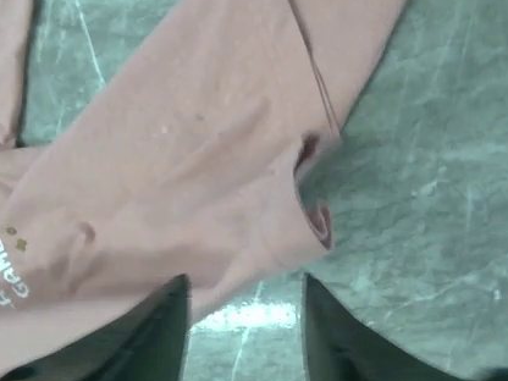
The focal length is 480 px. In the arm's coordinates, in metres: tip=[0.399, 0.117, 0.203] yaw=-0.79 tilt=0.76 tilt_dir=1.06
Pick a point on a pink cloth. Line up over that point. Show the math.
Pink cloth: pixel (171, 181)
Where the gripper would land: (325, 215)
Gap right in the picture ≈ -0.114 m
Gap up in the picture ≈ 0.023 m
Picture right, in the arm's axes = (cos(yaw), sin(yaw)) = (cos(-0.79), sin(-0.79)) = (0.704, -0.710)
Picture up, in the arm's axes = (-sin(yaw), cos(yaw)) = (0.710, 0.704)
Move = gap right × picture right + gap up × picture up = -0.114 × (0.704, -0.710) + 0.023 × (0.710, 0.704) = (-0.064, 0.097) m
Target = tip + move = (0.399, 0.117) + (-0.064, 0.097) = (0.335, 0.214) m
Distance to move = √((-0.064)² + 0.097²) = 0.116 m
Lined up before the move (within 0.02 m)? 0.116 ≥ 0.02, so no
